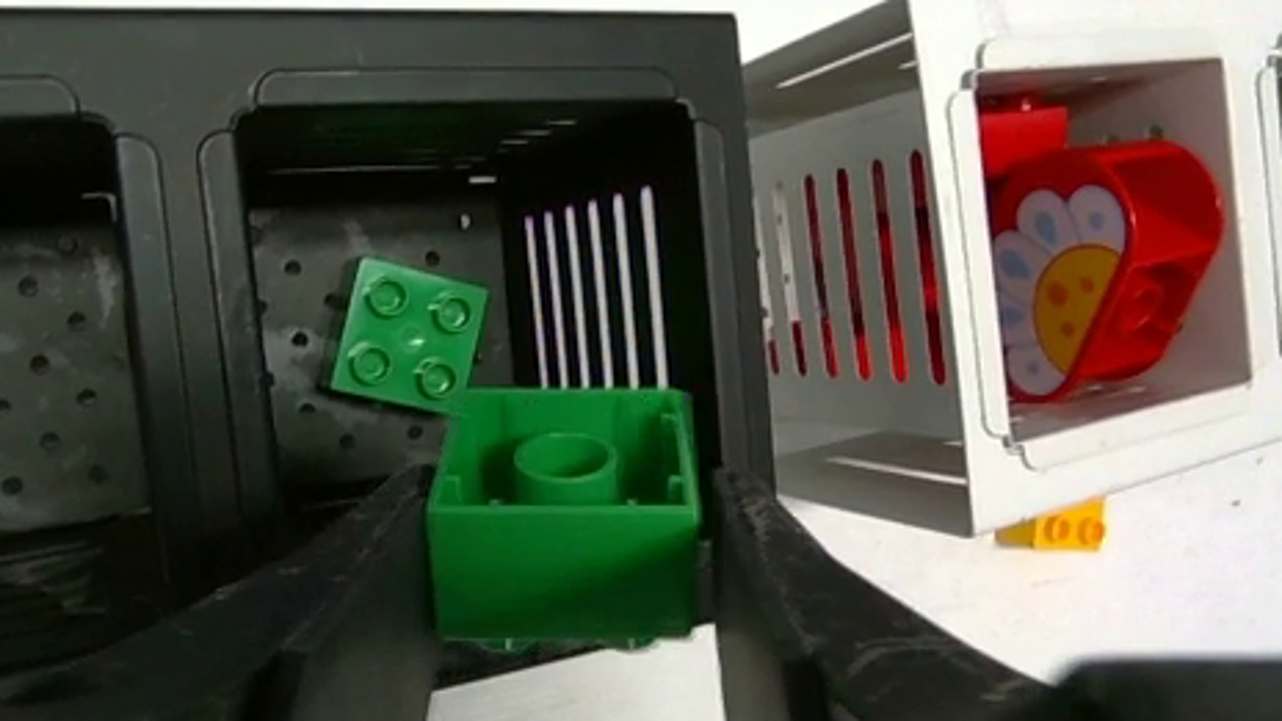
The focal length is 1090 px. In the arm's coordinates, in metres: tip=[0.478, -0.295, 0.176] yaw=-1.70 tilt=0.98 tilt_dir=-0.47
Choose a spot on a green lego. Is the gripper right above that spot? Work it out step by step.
Green lego: pixel (567, 520)
Where the gripper would land: (578, 494)
Error right in the image ≈ -0.007 m
Error up in the image ≈ -0.003 m
Image right, in the arm's axes = (cos(yaw), sin(yaw)) = (cos(-1.70), sin(-1.70)) = (-0.129, -0.992)
Image up, in the arm's axes = (-sin(yaw), cos(yaw)) = (0.992, -0.129)
Move = error right * image right + error up * image up = -0.007 * (-0.129, -0.992) + (-0.003) * (0.992, -0.129) = (-0.002, 0.007) m
Target = tip + move = (0.478, -0.295) + (-0.002, 0.007) = (0.476, -0.288) m
Distance to move = sqrt((-0.002)^2 + 0.007^2) = 0.007 m
Lined up (within 0.02 m)? 0.007 < 0.02, so yes
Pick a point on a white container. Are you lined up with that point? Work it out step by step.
White container: pixel (863, 283)
Where the gripper would land: (578, 494)
Error right in the image ≈ 0.100 m
Error up in the image ≈ 0.038 m
Image right, in the arm's axes = (cos(yaw), sin(yaw)) = (cos(-1.70), sin(-1.70)) = (-0.129, -0.992)
Image up, in the arm's axes = (-sin(yaw), cos(yaw)) = (0.992, -0.129)
Move = error right * image right + error up * image up = 0.100 * (-0.129, -0.992) + 0.038 * (0.992, -0.129) = (0.025, -0.104) m
Target = tip + move = (0.478, -0.295) + (0.025, -0.104) = (0.503, -0.399) m
Distance to move = sqrt(0.025^2 + (-0.104)^2) = 0.107 m
Lined up (within 0.02 m)? 0.107 >= 0.02, so no
